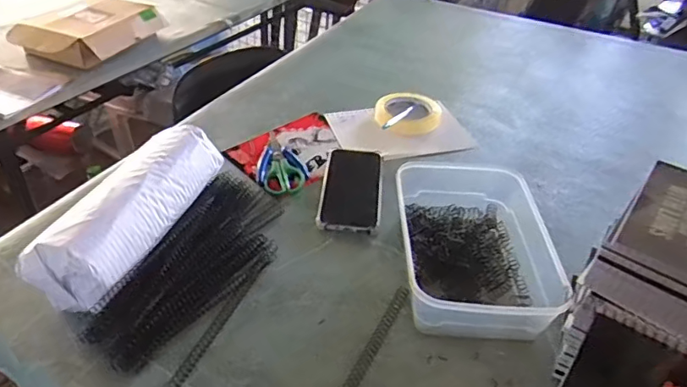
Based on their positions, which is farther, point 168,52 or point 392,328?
point 168,52

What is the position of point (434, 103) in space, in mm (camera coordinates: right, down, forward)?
(156, -156, 929)

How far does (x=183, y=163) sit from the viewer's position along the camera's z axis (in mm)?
622

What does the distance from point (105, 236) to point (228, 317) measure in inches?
6.05

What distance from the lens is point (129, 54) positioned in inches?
53.42

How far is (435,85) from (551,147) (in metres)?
0.264

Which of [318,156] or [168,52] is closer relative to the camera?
[318,156]

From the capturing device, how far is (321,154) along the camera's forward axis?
0.808 meters

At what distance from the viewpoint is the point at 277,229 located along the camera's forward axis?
0.664 metres

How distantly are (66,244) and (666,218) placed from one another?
54.7 centimetres

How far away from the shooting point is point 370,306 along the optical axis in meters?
0.593

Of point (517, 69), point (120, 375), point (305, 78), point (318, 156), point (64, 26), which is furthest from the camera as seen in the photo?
point (64, 26)

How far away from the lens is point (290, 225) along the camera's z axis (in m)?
0.674

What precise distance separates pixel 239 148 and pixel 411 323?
15.37 inches

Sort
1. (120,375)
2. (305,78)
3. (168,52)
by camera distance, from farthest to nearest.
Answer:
(168,52) → (305,78) → (120,375)

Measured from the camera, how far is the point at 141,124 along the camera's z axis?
1.682 m

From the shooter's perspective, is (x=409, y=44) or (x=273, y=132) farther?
(x=409, y=44)

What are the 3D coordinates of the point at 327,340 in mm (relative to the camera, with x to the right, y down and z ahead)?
(-17, 153, 557)

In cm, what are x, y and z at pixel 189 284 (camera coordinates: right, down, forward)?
(-17.2, 10.2, 57.7)

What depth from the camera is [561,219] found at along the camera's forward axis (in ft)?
2.363

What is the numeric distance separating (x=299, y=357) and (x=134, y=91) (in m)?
1.162

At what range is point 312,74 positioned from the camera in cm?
102.3

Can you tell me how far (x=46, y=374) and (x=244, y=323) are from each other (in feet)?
0.663
